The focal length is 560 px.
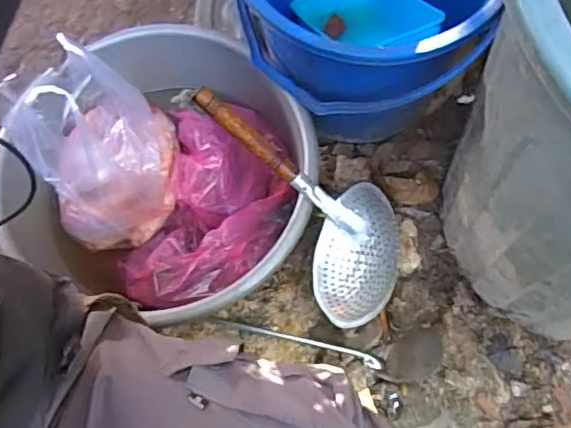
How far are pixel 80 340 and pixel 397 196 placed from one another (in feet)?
1.761

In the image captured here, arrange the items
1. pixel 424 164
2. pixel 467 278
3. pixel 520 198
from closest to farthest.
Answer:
pixel 520 198 → pixel 467 278 → pixel 424 164

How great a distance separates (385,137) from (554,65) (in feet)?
1.823

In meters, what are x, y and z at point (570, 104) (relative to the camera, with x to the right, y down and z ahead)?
(0.172, -0.066, 0.329)

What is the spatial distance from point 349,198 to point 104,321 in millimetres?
341

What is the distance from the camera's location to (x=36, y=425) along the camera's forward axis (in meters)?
0.492

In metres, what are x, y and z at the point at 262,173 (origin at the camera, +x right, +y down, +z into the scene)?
(-0.033, -0.059, 0.809)

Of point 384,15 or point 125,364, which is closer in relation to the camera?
point 125,364

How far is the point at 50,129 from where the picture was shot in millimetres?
751

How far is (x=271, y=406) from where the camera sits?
0.451 metres

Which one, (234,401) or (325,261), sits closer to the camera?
(234,401)

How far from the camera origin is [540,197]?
0.504 metres

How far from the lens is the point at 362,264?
0.727 metres

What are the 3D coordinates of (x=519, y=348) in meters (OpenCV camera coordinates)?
(0.344, 0.198, 0.802)

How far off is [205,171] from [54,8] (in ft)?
1.700

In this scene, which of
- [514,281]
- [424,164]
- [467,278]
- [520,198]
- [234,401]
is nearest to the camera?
[234,401]

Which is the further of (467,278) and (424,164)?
(424,164)

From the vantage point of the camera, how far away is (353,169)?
889 millimetres

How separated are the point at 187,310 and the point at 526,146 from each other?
0.419 meters

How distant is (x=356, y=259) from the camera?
2.359 feet

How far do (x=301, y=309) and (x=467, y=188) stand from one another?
1.042ft

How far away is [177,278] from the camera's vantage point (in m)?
0.755

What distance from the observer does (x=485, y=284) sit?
76.4 centimetres
